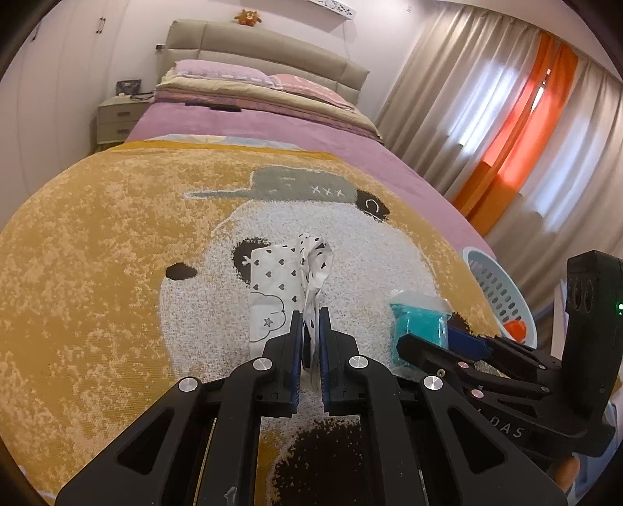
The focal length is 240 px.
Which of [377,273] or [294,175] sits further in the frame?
[294,175]

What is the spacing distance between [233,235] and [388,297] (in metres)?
0.141

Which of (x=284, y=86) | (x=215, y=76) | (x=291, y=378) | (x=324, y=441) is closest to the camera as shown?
(x=291, y=378)

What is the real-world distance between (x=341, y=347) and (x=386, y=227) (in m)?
0.217

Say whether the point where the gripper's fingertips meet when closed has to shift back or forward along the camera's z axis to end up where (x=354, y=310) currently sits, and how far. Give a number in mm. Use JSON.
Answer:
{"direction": "forward", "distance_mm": 48}

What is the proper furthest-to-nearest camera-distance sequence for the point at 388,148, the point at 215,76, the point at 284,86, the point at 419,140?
the point at 388,148 > the point at 419,140 > the point at 284,86 > the point at 215,76

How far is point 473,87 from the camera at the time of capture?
1365 millimetres

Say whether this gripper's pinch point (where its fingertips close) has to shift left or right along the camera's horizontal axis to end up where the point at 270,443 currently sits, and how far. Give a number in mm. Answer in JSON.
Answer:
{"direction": "left", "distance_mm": 21}

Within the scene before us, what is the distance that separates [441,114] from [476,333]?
235.9cm

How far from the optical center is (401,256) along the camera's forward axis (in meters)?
0.250

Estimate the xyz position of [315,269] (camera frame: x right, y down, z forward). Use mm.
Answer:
(2, 6, 128)

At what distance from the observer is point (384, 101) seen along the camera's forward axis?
233.2 centimetres

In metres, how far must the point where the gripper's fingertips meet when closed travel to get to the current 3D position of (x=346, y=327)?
0.046

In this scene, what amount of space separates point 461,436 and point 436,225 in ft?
3.390

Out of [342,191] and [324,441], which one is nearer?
[324,441]

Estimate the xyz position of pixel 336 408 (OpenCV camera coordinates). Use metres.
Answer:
(0.008, 0.048, 0.066)

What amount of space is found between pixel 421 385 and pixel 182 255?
0.528ft

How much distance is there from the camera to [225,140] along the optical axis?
30.2 cm

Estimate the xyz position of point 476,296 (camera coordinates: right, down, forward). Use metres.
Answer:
(0.214, 0.050, 0.256)

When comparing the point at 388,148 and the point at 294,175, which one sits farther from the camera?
the point at 388,148

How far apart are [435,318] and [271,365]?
0.133 metres

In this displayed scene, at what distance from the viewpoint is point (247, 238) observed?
0.187m

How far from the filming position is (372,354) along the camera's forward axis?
0.156 meters

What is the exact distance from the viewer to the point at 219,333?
129 mm

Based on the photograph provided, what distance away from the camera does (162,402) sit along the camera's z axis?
53mm

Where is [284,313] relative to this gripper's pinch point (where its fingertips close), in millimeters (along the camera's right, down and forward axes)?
(-15, -4, -1)

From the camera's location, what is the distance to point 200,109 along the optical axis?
38.48 inches
